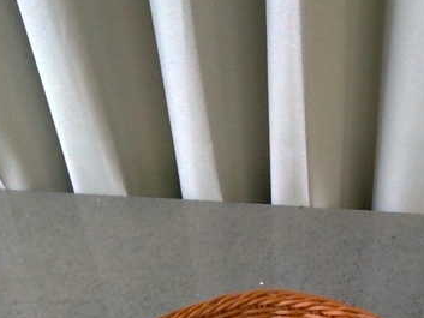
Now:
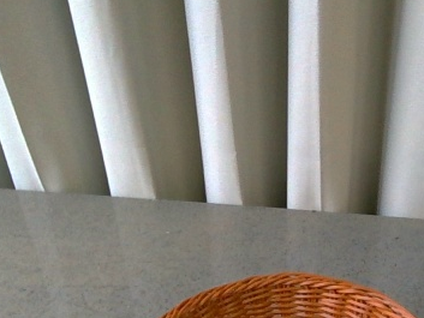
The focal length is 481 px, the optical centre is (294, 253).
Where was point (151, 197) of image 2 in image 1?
[122, 194]
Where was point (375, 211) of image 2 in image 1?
[369, 205]
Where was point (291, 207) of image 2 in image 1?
[275, 202]
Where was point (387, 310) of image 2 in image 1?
out of view
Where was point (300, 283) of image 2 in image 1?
[279, 303]
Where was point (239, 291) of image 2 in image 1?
[207, 313]
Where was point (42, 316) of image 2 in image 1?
out of view
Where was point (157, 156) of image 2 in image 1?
[126, 149]
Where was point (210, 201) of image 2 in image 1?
[186, 196]
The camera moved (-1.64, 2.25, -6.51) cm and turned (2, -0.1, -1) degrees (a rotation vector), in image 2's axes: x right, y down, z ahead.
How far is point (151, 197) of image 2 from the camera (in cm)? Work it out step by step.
Match in image 1: (122, 194)
Lens distortion: small
Without the rotation = (122, 194) rotated by (-2, 0.1, 1) degrees = (124, 208)
Disparity in x = 124 - 151 = -27 px
Pixels from centre = 124 - 294 = -170 px
Depth = (focal length * move right - pixels from centre * move ahead) / disparity = (481 * (-1.64) - (-170) * (-6.51)) / (-27) = (-788.84 - 1106.7) / (-27) = -1895.54 / (-27) = 70.2 cm
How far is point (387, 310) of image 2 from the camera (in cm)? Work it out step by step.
Match in image 1: out of view, so can't triangulate
Depth: about 38.2 cm
